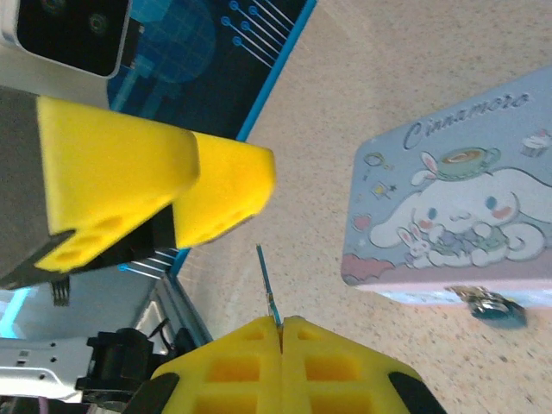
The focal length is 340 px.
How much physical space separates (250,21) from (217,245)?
48.7 cm

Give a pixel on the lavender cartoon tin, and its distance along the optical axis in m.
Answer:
(457, 207), 0.206 m

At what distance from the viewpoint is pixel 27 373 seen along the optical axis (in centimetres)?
35.7

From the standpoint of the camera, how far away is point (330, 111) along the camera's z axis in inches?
19.45

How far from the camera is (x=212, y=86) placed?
72.2cm

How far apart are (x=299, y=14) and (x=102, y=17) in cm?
73.8

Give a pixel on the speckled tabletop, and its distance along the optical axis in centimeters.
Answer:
(345, 129), 44.9 centimeters

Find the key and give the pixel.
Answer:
(266,280)

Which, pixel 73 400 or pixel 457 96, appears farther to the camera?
pixel 73 400

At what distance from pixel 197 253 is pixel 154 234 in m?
0.513

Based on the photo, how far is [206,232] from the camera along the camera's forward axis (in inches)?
5.86

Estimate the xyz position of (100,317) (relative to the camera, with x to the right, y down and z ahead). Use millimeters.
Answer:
(-380, 231, 719)

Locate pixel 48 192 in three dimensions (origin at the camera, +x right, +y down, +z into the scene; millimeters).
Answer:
(-52, -4, 76)

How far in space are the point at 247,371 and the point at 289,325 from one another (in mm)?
16

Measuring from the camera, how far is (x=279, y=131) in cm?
59.7

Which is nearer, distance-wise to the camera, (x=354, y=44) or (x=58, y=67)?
(x=58, y=67)

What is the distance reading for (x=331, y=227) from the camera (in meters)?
0.396

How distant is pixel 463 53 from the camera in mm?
346

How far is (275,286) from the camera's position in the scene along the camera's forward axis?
17.00 inches

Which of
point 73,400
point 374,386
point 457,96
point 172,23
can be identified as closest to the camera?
point 374,386
